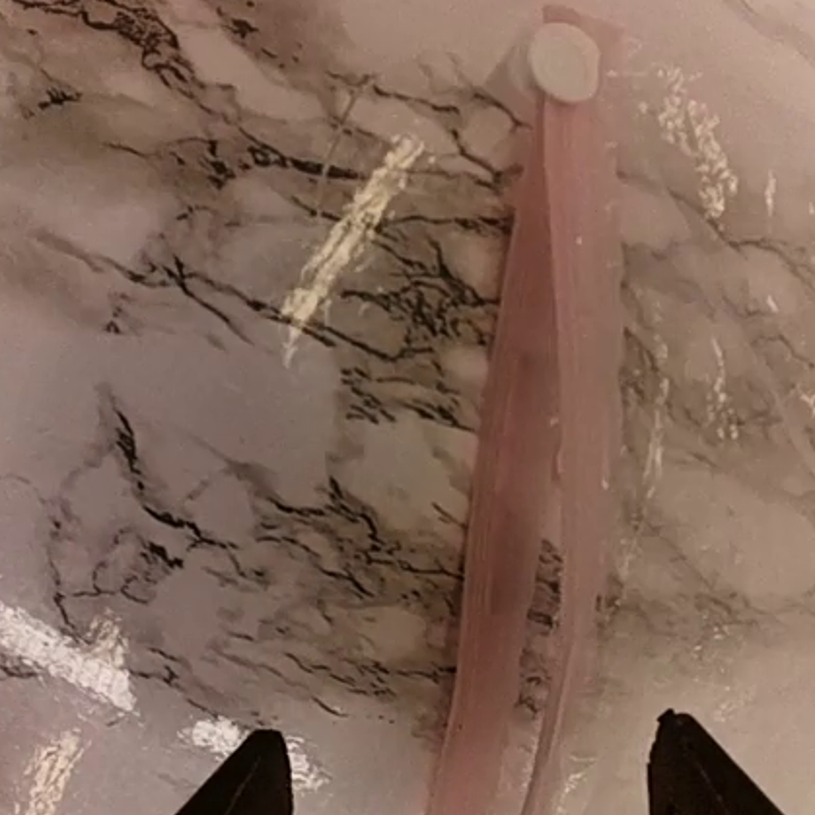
Q1. Given the gripper's current pointing direction, how far ahead of the fingertips is the pinkish zipper at (531, 504), in inches?
A1. 2.0

Q2. In the eye-in-hand camera, how far vertically is the pinkish zipper at (531, 504) from the gripper's approach line, in inches? Count up as positive.
A2. 0.6

Q3. Check whether the pinkish zipper at (531, 504) lies right of the TCP. Return a boolean.
A3. true

